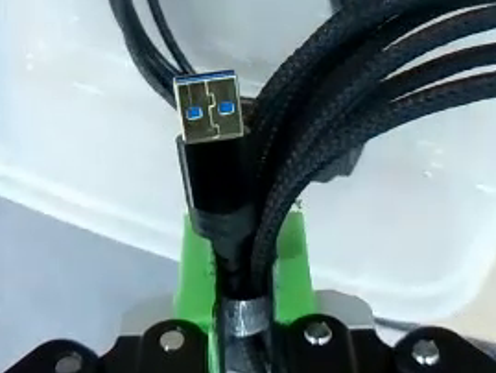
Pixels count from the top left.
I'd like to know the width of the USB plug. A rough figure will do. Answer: I'd estimate 11 millimeters.
